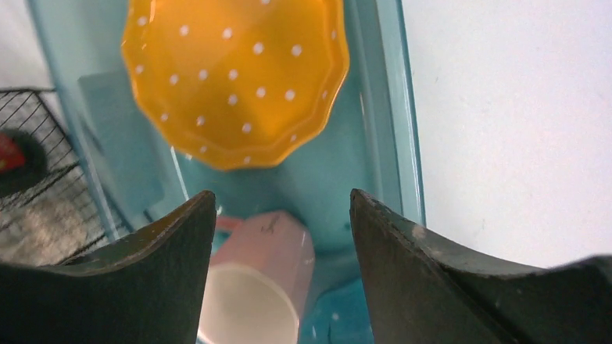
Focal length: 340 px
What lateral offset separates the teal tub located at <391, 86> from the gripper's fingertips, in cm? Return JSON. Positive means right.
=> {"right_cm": 8.8}
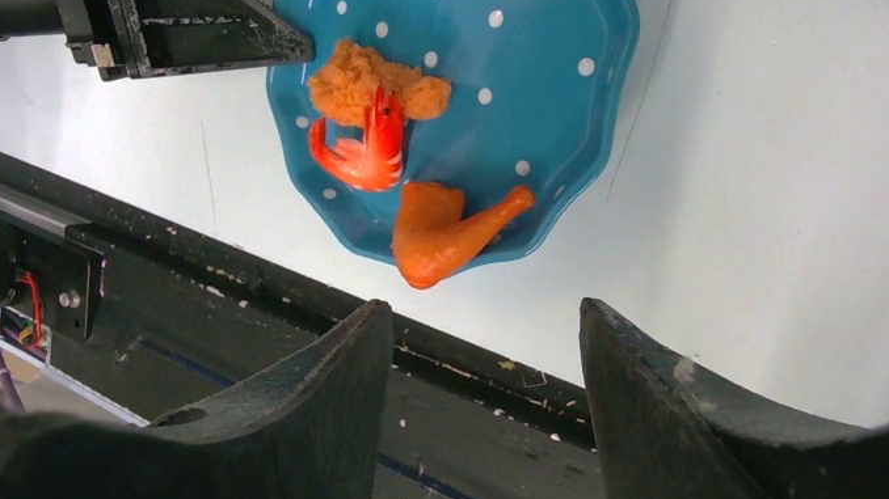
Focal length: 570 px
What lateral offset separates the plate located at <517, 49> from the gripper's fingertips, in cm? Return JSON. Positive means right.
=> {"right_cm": 1.4}
